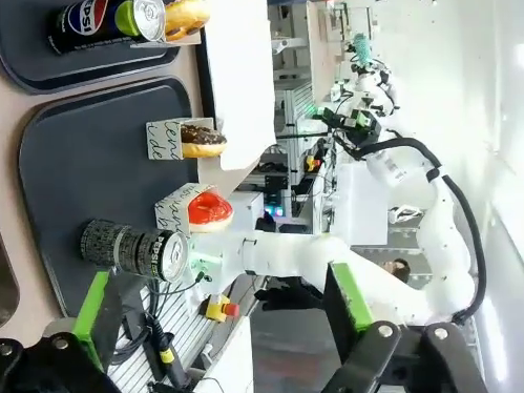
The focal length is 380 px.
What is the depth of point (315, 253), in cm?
86.9
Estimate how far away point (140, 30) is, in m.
0.31
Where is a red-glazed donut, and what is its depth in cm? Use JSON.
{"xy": [209, 211], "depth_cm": 57.1}
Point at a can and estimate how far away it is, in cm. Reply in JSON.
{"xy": [125, 15], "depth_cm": 30.2}
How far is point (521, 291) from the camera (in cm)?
257.7
